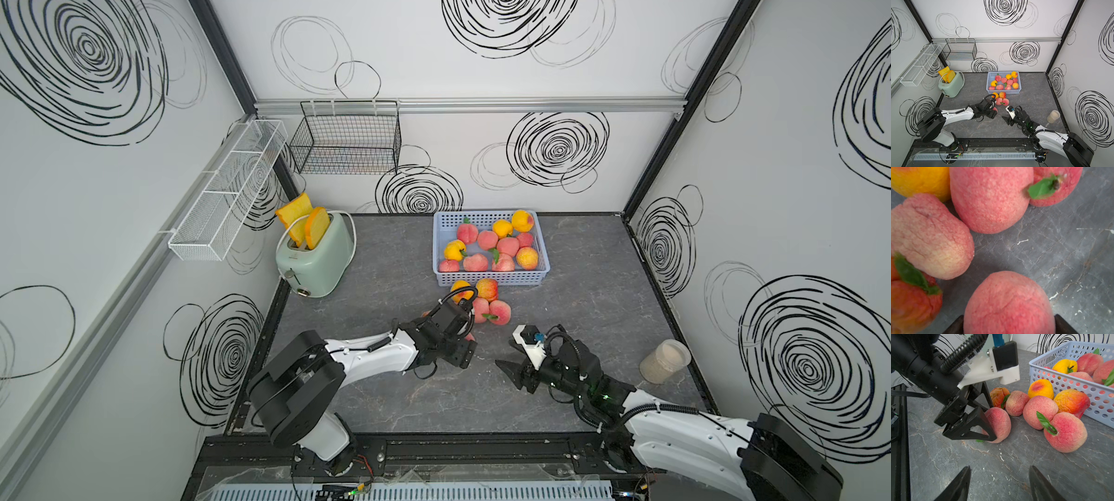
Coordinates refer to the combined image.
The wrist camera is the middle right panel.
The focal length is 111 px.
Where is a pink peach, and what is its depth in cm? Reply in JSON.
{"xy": [1008, 311], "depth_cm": 6.5}
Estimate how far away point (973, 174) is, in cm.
6.9
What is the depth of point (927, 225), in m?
0.074
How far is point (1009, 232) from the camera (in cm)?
13.8
